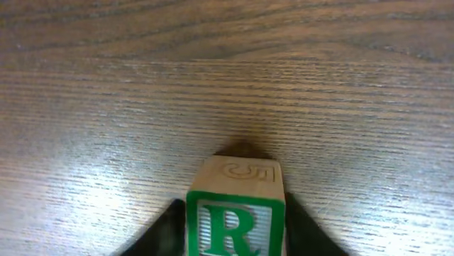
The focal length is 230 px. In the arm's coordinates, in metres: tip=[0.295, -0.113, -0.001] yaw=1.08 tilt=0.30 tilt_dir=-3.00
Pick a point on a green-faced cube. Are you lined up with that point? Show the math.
Green-faced cube: at (235, 214)
Spot straight below the gripper: (224, 209)
Gap right in the image: about 0.007 m
Gap up in the image: about 0.014 m, after correcting for the viewing angle (in raw pixels, the point is below the landing spot)
Image right, in the arm's axes = (cos(yaw), sin(yaw)) = (cos(1.08), sin(1.08)) = (0.471, 0.882)
Image up, in the arm's axes = (-sin(yaw), cos(yaw)) = (-0.882, 0.471)
Move = gap right * image right + gap up * image up = 0.007 * (0.471, 0.882) + 0.014 * (-0.882, 0.471) = (-0.009, 0.013) m
Target = tip + move = (0.295, -0.113) + (-0.009, 0.013) = (0.286, -0.100) m
Length of the move = sqrt((-0.009)^2 + 0.013^2) = 0.016 m
Lined up (within 0.02 m)? 0.016 < 0.02, so yes
